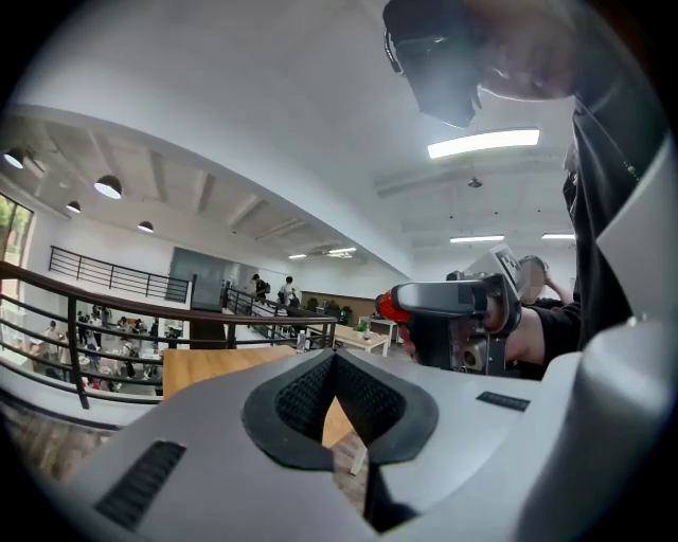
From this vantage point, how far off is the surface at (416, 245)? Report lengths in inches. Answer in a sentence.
The distance from the camera to the surface at (416, 245) is 183.6in.
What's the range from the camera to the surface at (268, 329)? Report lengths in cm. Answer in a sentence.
The estimated depth of the surface at (268, 329) from the camera is 341.8cm.
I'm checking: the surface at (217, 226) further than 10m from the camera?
No.
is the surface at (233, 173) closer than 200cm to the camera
Yes.
